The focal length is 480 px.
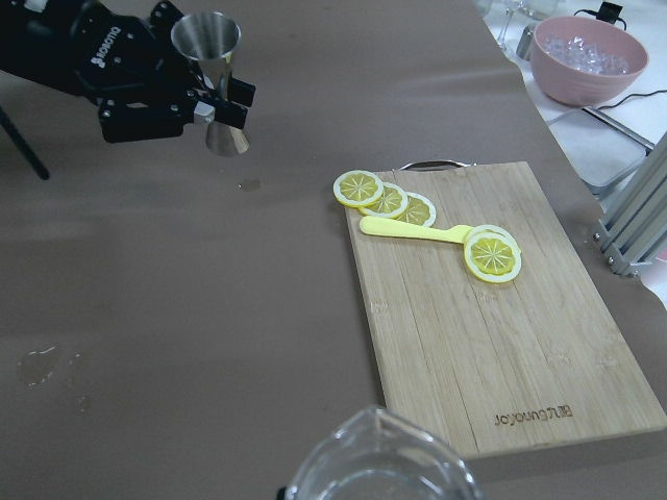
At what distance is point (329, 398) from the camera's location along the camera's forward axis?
1.407ft

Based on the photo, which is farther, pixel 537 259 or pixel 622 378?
pixel 537 259

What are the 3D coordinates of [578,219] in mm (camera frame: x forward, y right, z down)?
(568, 288, -34)

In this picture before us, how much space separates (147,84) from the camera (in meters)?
0.36

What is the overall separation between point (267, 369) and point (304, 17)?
0.64 m

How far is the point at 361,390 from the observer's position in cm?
43.5

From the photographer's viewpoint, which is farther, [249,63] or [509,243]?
[249,63]

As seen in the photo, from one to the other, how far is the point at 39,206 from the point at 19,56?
0.24 metres

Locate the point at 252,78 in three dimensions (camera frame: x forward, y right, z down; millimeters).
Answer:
(712, -121, -251)

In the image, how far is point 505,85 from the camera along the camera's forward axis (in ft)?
2.39

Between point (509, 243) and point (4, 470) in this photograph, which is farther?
point (509, 243)

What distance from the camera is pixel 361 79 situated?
0.72 metres

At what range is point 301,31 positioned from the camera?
800 mm

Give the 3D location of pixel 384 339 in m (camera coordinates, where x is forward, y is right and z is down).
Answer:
(0.449, 0.046, 0.085)

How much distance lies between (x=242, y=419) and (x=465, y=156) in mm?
426

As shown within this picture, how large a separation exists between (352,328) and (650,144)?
644mm

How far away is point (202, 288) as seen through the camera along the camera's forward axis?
49.1 centimetres

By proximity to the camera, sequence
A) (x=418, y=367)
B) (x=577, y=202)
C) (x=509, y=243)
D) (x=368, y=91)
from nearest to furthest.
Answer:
(x=418, y=367) → (x=509, y=243) → (x=577, y=202) → (x=368, y=91)

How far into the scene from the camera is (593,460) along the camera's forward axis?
16.00 inches

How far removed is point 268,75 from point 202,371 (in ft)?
1.53

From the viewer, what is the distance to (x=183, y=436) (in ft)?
1.32

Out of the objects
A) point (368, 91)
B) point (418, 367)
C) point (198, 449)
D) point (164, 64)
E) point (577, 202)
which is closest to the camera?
point (164, 64)

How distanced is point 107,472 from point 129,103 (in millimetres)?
290
